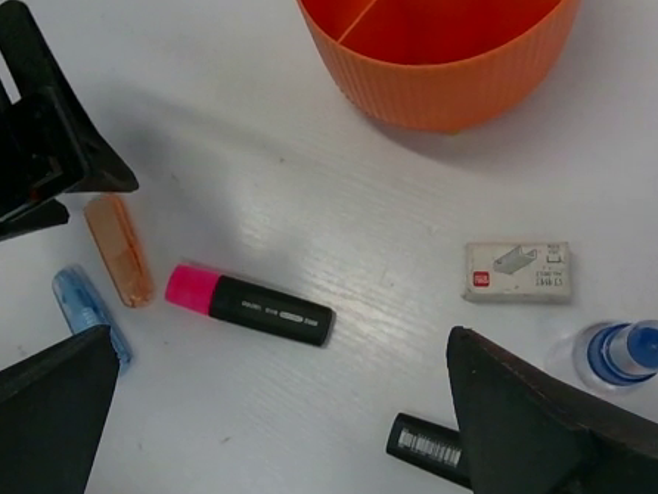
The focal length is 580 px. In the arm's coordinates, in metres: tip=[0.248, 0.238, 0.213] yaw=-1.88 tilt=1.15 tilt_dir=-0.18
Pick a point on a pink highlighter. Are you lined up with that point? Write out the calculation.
Pink highlighter: pixel (253, 308)
Where the gripper would land, going straight down: (391, 386)
Gap right in the picture ~ -0.079 m
Gap up in the picture ~ 0.046 m
Picture right, in the arm's axes = (cos(yaw), sin(yaw)) = (cos(-1.88), sin(-1.88)) = (-0.304, -0.953)
Picture up, in the arm's axes = (-sin(yaw), cos(yaw)) = (0.953, -0.304)
Move = gap right * picture right + gap up * picture up = -0.079 * (-0.304, -0.953) + 0.046 * (0.953, -0.304) = (0.068, 0.061) m
Target = tip + move = (0.248, 0.238) + (0.068, 0.061) = (0.316, 0.299) m
Length of the move = sqrt(0.068**2 + 0.061**2) = 0.091 m
Lined up (within 0.02 m)? 0.091 >= 0.02, so no
